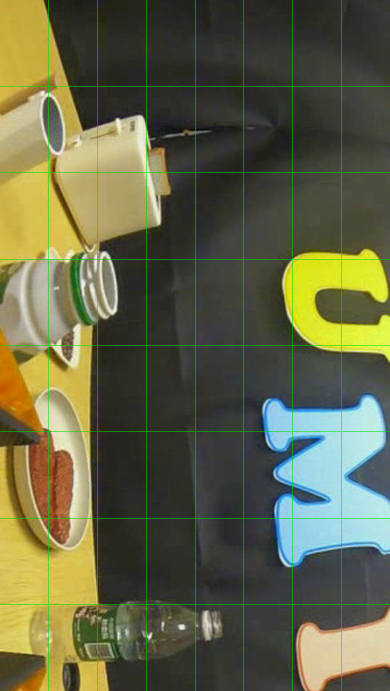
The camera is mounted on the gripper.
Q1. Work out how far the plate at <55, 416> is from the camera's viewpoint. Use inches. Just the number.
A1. 20.8

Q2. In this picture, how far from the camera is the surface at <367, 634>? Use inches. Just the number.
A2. 26.5

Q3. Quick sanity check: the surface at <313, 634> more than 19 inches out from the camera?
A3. Yes

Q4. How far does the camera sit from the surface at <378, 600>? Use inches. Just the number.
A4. 27.7

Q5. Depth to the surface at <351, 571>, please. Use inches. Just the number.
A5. 28.8

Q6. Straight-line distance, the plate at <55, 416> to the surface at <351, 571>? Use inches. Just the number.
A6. 27.3

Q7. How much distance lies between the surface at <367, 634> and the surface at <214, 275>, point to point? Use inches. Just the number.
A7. 34.2

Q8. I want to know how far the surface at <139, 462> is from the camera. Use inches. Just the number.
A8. 32.6

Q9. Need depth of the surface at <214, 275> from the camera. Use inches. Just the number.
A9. 40.0

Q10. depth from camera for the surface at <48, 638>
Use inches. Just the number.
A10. 13.3

